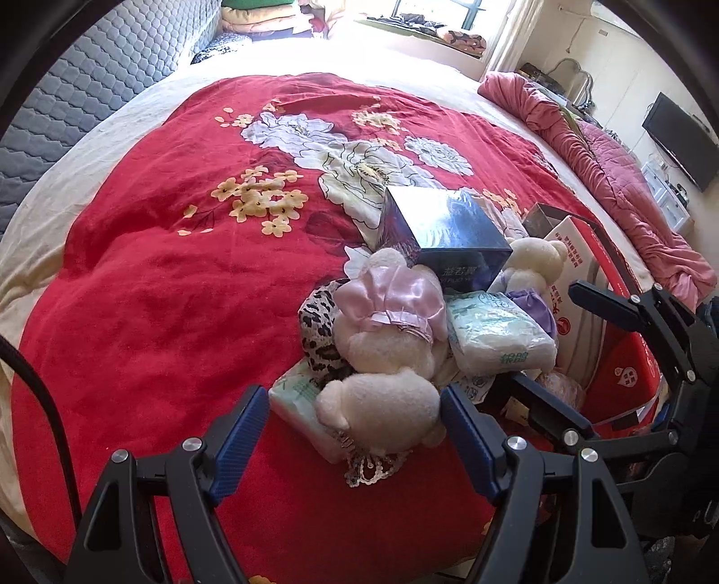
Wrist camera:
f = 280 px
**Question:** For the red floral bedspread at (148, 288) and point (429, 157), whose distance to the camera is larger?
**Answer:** point (429, 157)

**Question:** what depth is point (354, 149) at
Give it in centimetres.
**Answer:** 30.2

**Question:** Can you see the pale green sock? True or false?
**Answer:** false

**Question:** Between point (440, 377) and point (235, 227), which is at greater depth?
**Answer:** point (235, 227)

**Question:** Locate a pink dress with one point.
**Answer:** (390, 296)

